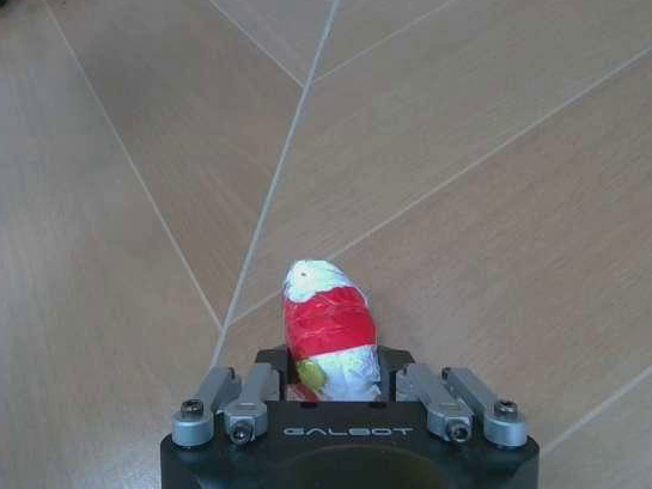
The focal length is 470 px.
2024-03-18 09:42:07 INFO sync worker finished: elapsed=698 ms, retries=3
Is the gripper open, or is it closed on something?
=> Closed on an object
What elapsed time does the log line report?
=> The log line reports an elapsed time of 698 ms.
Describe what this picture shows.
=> A black and grey gripper holds a crinkly red and white object above a brown floor with pale lines running across it.
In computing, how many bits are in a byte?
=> Eight bits
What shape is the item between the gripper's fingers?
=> It is roughly a rounded oblong with a narrower top.
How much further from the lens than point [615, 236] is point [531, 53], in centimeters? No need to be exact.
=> 7
